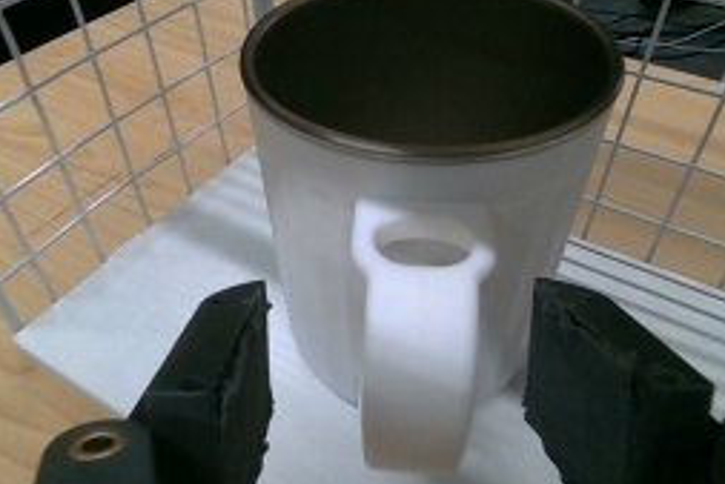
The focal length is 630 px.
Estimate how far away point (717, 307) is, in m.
0.223
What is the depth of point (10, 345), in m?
0.239
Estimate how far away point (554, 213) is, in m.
0.139
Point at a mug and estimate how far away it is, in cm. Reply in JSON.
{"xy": [431, 78], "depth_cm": 19.0}
